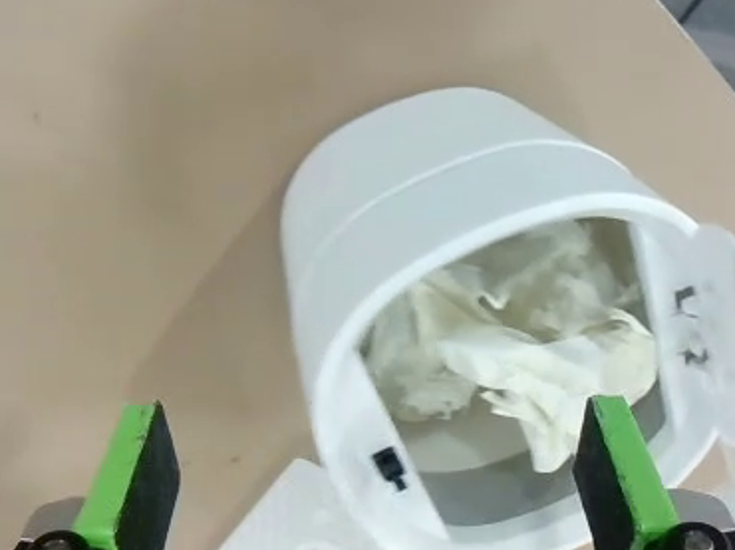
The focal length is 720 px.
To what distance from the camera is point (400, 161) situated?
0.233 metres

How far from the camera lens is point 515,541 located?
0.239 metres

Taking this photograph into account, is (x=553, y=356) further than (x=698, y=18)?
No

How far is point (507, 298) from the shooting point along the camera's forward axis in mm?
246

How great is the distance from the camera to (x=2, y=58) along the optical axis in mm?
257

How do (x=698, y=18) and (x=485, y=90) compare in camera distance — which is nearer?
(x=485, y=90)

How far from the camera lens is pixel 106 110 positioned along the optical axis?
0.902 ft

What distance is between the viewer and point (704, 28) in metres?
1.221

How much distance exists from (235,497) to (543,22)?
283 millimetres

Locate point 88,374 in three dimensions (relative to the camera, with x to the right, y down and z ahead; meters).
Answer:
(-0.133, 0.048, 0.326)

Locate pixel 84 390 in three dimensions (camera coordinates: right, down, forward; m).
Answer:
(-0.137, 0.056, 0.330)

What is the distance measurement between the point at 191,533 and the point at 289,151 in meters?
0.223

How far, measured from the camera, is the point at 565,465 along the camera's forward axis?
26.5 centimetres

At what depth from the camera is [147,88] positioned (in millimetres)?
274

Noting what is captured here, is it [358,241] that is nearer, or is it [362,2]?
[358,241]

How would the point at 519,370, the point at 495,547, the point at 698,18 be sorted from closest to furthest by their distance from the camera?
the point at 519,370
the point at 495,547
the point at 698,18

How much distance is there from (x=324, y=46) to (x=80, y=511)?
0.216m

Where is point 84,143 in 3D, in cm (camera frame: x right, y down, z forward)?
(-11.7, -5.2, 27.9)

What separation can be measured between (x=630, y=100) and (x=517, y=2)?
0.241ft

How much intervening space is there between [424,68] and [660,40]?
4.44 inches

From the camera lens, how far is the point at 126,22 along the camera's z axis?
0.856ft

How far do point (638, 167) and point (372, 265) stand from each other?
196 mm

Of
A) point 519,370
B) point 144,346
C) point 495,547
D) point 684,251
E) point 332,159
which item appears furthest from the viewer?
point 144,346
